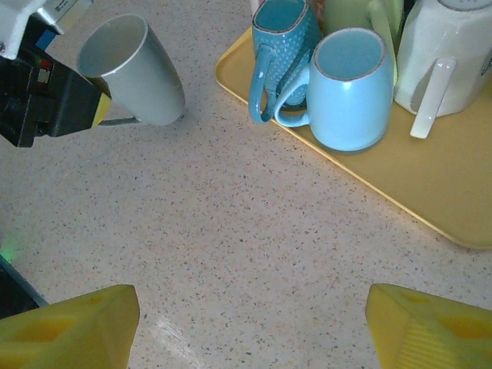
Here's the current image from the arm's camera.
what's the x/y/z offset of the light blue mug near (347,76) from the fingertips in millimeters? camera axes: x right, y up, z backward
=> (78, 122, -142)
